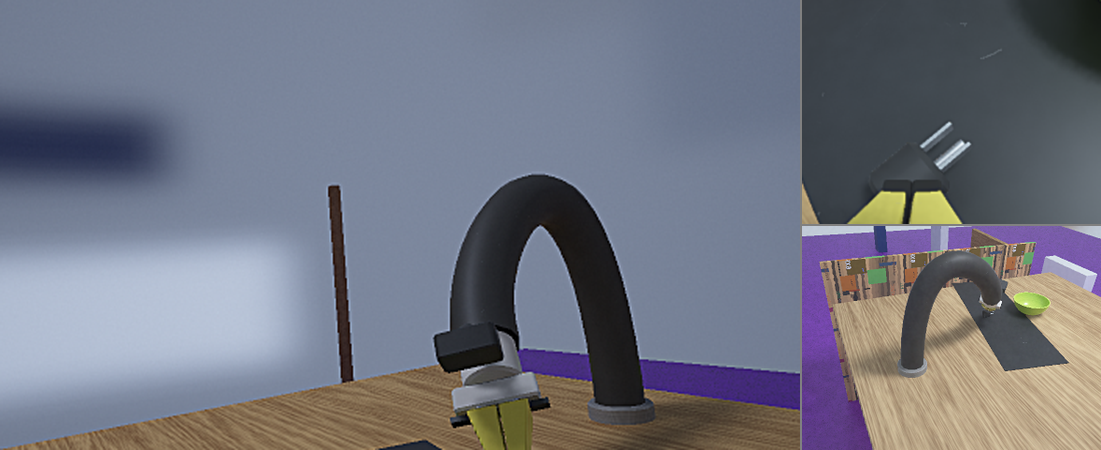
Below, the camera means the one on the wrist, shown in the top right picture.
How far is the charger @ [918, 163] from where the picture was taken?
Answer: 0.121 m
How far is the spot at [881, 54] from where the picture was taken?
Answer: 0.185 m
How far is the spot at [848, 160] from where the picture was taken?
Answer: 0.159 m
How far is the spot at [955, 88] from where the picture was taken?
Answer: 0.168 m
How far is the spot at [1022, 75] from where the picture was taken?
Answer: 0.165 m
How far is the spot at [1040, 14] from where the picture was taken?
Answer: 0.181 m
